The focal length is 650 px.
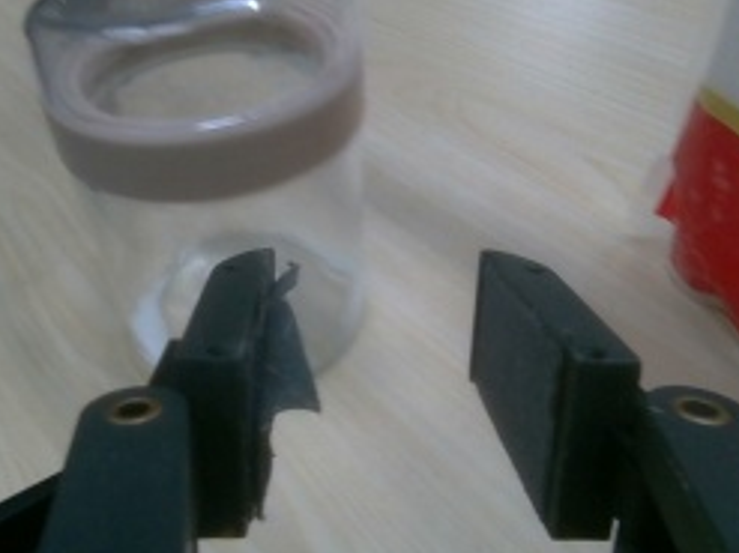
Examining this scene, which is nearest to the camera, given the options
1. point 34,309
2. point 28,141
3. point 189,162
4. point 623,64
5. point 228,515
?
point 228,515

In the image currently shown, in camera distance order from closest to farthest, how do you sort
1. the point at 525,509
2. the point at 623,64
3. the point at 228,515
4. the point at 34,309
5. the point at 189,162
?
the point at 228,515 < the point at 189,162 < the point at 525,509 < the point at 34,309 < the point at 623,64

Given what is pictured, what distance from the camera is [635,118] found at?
0.301 meters

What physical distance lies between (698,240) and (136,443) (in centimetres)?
18.9

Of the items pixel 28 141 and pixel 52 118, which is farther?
pixel 28 141

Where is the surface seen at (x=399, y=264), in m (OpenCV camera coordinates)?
(0.010, -0.004, 0.234)

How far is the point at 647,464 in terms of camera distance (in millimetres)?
71

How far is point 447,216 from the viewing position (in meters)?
0.253

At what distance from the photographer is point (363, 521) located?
0.551ft

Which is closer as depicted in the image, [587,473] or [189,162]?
[587,473]

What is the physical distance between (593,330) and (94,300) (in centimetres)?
18.8

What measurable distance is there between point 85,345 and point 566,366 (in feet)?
0.580

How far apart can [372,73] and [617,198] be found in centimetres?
14.1

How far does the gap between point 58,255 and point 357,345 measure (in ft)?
0.400

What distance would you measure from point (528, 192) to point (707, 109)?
81mm

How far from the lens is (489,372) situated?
98 mm

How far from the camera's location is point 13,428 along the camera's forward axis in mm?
185

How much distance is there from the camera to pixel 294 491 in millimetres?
173

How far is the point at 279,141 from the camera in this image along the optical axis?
0.447 ft

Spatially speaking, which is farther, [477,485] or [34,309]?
[34,309]

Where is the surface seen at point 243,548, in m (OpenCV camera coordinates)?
(-0.032, 0.068, 0.162)

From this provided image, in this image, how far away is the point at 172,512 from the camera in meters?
0.054

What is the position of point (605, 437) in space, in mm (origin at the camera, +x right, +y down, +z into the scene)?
(27, 18, 77)
